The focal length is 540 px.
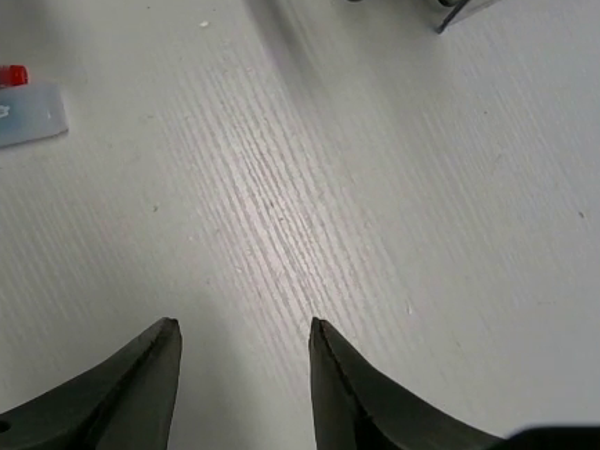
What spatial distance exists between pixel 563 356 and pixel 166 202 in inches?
8.24

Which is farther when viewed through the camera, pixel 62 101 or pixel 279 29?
pixel 279 29

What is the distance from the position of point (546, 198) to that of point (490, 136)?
0.04 meters

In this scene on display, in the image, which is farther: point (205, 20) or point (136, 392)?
point (205, 20)

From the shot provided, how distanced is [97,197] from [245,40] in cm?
10.1

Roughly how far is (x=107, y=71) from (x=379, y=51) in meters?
0.13

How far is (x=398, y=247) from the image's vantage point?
265 millimetres

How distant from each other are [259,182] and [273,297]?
5.4cm

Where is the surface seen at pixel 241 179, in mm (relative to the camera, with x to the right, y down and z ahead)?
(-28, -21, 255)

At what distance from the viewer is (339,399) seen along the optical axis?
93 millimetres

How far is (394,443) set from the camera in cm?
6.8

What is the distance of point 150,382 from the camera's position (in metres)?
0.11

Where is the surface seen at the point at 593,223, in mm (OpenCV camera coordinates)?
(149, 0, 284)

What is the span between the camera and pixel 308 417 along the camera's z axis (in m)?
0.25

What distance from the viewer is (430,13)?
0.920 feet

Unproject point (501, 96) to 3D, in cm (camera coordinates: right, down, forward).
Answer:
(10.0, -6.4, 28.2)

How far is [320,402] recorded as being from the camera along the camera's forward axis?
122 mm

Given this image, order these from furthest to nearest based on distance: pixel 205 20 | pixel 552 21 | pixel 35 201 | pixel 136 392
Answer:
pixel 552 21
pixel 205 20
pixel 35 201
pixel 136 392

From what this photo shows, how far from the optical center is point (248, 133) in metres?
0.26

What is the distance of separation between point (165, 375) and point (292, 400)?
0.13m

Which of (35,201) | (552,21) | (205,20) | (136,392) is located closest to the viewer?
(136,392)

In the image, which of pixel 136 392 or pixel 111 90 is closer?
pixel 136 392

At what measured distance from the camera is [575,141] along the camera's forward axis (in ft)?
0.94
